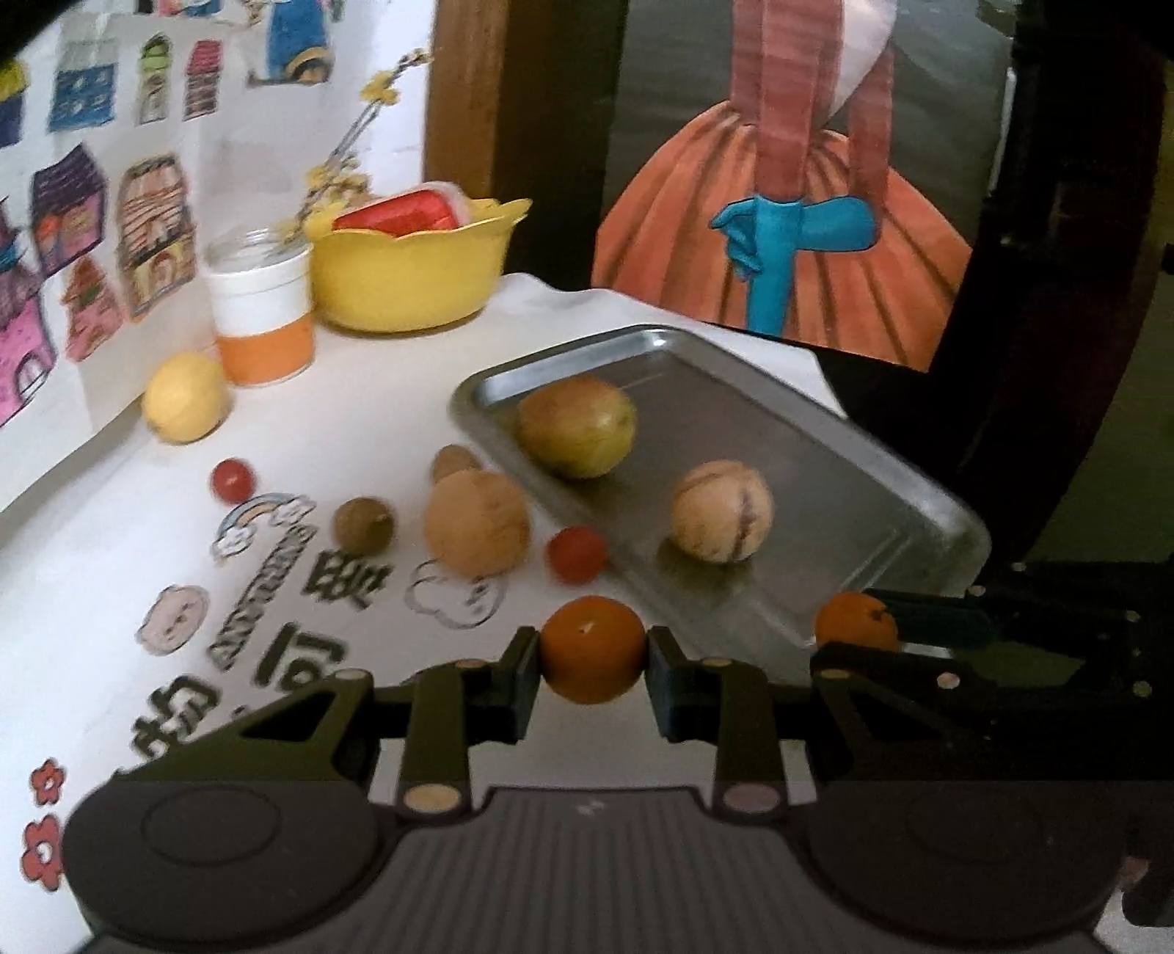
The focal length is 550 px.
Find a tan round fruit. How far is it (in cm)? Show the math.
Pixel: (478, 533)
Edge pixels: (465, 469), (488, 578)
Apparent span = √((488 − 465)² + (578 − 469)²) = 111 px
Physical span ≈ 4.6 cm
Depth = focal length × physical span ÷ apparent span = 550 × 4.6 ÷ 111 = 22.8 cm
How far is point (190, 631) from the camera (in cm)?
17.7
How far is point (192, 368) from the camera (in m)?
0.256
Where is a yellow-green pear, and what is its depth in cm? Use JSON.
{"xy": [577, 424], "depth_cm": 25.6}
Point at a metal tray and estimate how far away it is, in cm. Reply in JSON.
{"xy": [910, 507], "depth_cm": 28.9}
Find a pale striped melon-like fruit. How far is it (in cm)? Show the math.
Pixel: (723, 511)
Edge pixels: (709, 563), (735, 460)
Apparent span = √((735 − 709)² + (563 − 460)²) = 106 px
Physical span ≈ 4.7 cm
Depth = focal length × physical span ÷ apparent span = 550 × 4.7 ÷ 106 = 24.4 cm
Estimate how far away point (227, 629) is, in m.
0.183
